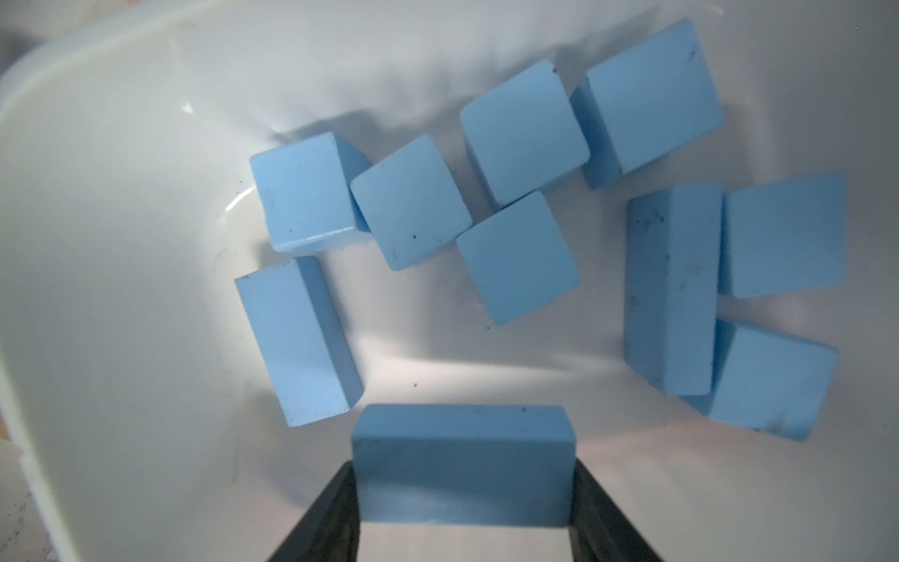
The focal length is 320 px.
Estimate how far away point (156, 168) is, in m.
0.104
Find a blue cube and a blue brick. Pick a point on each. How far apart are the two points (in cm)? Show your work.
Blue cube: at (526, 143), depth ~ 9.5 cm
Blue brick: at (447, 465), depth ~ 8.3 cm
Difference in the image plane ~ 8.7 cm
Depth difference = 9.5 - 8.3 = 1.2 cm
Distance = sqrt(difference in the image plane**2 + depth difference**2) = sqrt(8.7**2 + 1.2**2) = 8.8 cm
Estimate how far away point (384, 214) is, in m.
0.101
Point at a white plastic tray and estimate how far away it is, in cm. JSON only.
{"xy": [170, 469], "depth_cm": 10.7}
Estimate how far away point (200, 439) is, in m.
0.120
